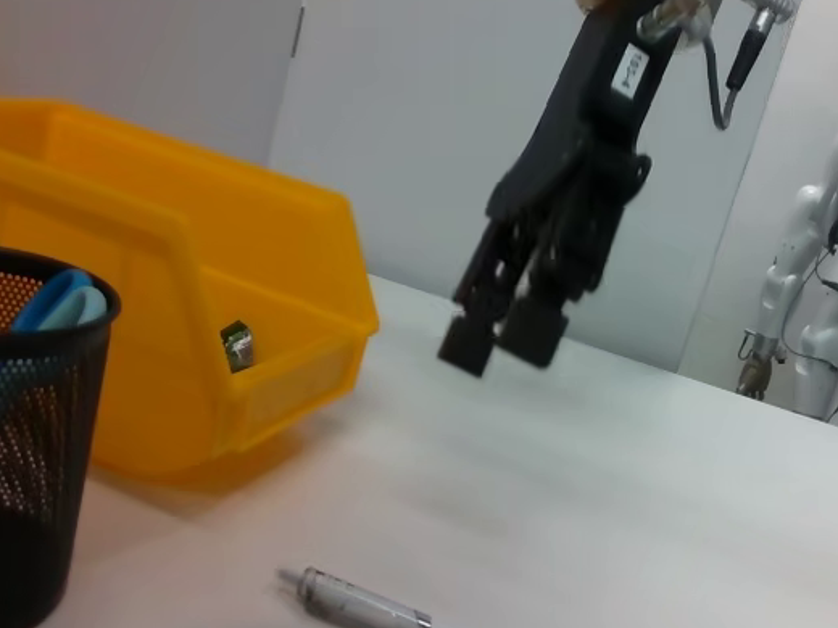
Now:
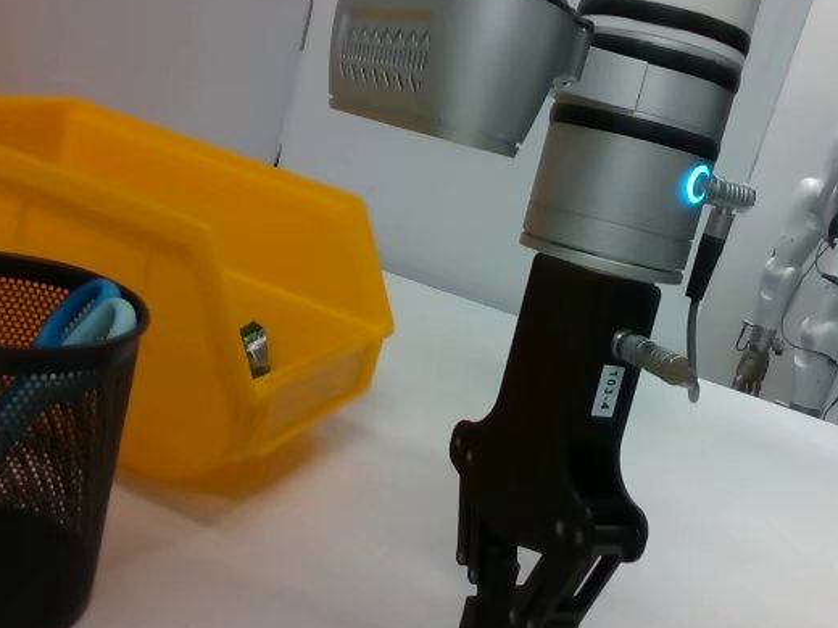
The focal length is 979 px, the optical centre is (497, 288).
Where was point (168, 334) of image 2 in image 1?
[146, 328]
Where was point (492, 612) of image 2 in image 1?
moved
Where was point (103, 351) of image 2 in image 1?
[74, 337]
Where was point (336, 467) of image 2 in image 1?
[320, 465]
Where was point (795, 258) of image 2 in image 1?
[796, 266]
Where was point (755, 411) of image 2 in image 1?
[749, 411]
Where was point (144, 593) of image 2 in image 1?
[120, 587]
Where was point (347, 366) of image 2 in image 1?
[331, 363]
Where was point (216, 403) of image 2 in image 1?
[195, 397]
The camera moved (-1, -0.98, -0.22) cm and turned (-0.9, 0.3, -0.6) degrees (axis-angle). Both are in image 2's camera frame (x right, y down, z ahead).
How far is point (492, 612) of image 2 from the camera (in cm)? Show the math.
In image 1: it moved, so can't triangulate
Estimated depth ≈ 32.7 cm
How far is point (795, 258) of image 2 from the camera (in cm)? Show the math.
In image 1: (796, 266)
Lens distortion: small
With the camera's turn undone = (796, 266) rotated by (0.9, -0.3, 0.6) degrees = (791, 254)
Parallax in x = 791 − 795 = -4 px, too small to triangulate
Estimated depth ≈ 232.0 cm
